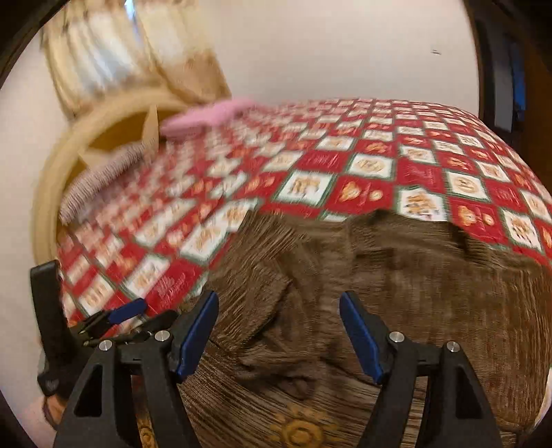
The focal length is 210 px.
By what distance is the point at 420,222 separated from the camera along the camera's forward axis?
220 millimetres

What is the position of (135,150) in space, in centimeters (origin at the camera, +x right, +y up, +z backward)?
(-72.1, 44.1, -82.7)

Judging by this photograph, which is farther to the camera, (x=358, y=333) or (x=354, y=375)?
(x=354, y=375)

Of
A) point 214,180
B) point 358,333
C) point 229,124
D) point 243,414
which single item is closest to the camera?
point 358,333

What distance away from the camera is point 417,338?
0.419 ft

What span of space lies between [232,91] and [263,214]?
2.082m

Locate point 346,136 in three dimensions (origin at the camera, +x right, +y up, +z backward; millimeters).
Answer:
(173, 255, -476)

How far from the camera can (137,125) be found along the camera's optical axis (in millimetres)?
1058

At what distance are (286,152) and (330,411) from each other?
504mm

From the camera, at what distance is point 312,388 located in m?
0.132

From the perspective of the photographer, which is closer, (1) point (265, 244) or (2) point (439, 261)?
(2) point (439, 261)

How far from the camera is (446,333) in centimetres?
12.1

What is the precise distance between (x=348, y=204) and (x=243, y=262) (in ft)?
0.546

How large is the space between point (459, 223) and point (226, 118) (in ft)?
4.122

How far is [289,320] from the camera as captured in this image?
0.586 feet

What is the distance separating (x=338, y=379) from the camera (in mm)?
132

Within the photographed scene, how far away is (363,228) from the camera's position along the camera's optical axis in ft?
0.777
